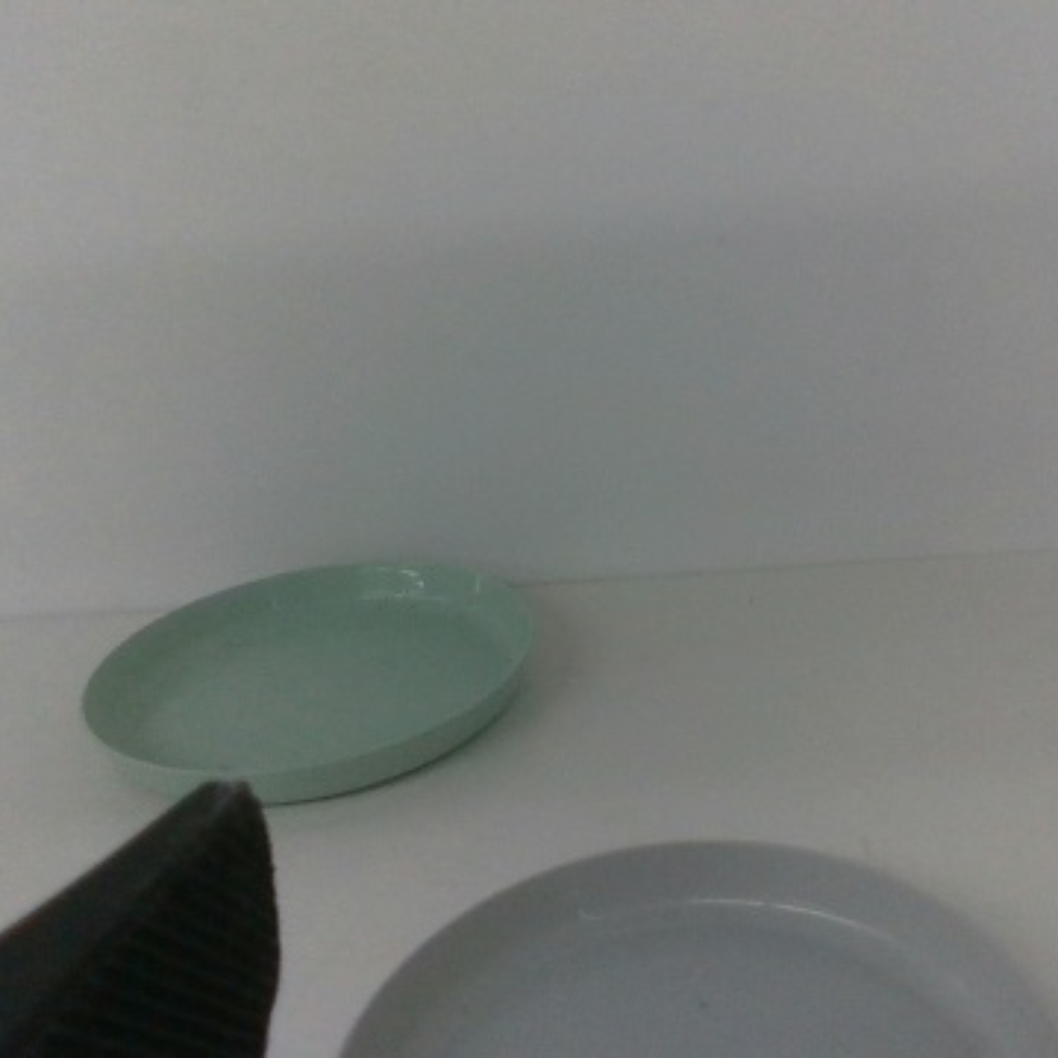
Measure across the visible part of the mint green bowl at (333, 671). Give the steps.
Real span: about 18.0 cm
Edge pixels: (98, 737), (529, 629)
Apparent span = sqrt((529 - 98)^2 + (737 - 629)^2) = 444 px
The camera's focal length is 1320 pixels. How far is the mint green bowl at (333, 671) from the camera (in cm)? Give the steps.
Depth = focal length * real span / apparent span = 1320 * 18.0 / 444 = 53.5 cm
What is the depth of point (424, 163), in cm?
58.0
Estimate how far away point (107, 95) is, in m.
0.570
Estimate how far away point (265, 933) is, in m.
0.115
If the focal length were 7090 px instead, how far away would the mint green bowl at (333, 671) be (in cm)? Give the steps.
Depth = focal length * real span / apparent span = 7090 * 18.0 / 444 = 287.4 cm
